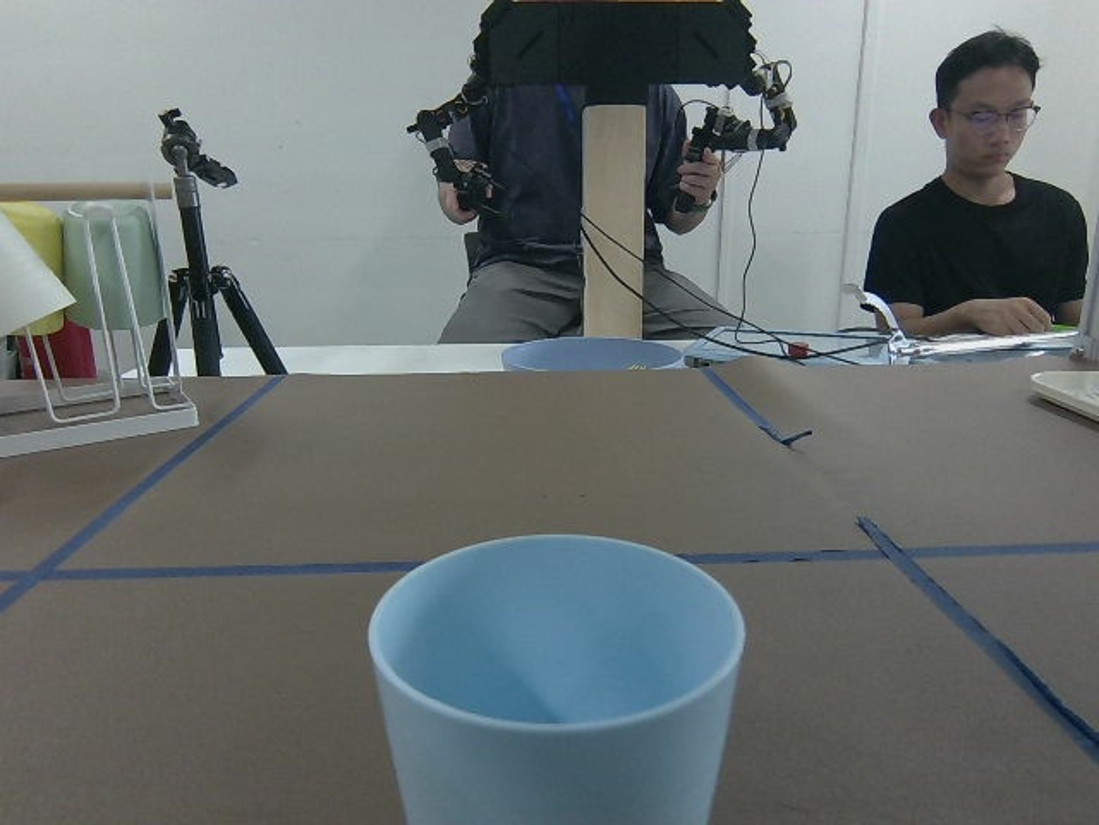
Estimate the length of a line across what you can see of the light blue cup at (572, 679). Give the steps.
True size ~ 6.9 cm
Endpoints: (376, 679), (737, 679)
Size in pixels = 737 - 376 = 361 px
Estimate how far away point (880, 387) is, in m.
0.689
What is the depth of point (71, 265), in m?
0.571
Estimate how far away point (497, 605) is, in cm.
20.2
